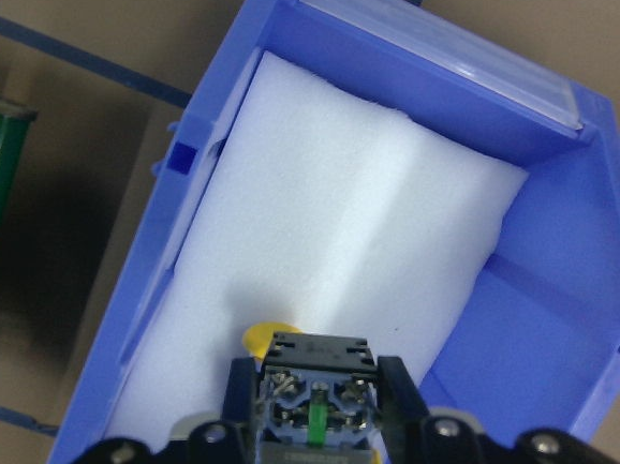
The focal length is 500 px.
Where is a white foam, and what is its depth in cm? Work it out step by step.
Pixel: (347, 222)
Endpoints: (185, 242), (435, 354)
Apparent span = √((435 − 185)² + (354 − 242)²) = 274 px
Physical span ≈ 17.1 cm
Distance from the camera = focal length × physical span / apparent span = 500 × 17.1 / 274 = 31.2 cm
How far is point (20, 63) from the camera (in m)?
0.297
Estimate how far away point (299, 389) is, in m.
0.148
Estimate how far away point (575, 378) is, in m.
0.219
